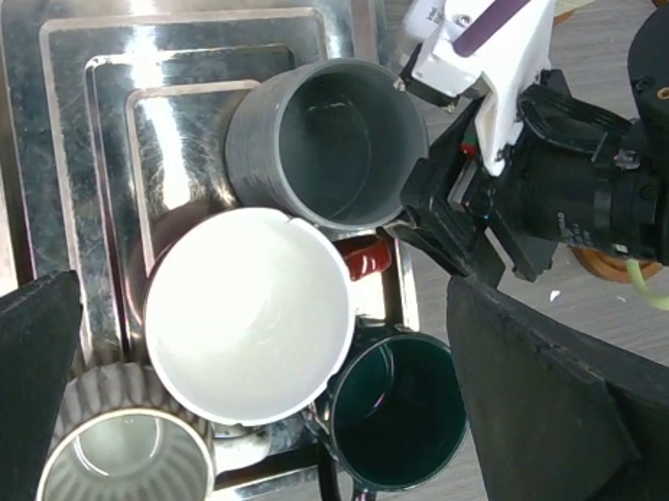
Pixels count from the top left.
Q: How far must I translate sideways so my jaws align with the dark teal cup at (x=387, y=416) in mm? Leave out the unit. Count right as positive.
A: +79
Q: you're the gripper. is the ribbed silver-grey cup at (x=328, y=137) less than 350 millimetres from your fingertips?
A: Yes
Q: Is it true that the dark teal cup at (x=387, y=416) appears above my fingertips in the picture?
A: No
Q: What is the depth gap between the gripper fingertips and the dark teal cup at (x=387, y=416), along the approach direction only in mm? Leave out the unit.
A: 76
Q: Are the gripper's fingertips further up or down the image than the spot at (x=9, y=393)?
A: Up
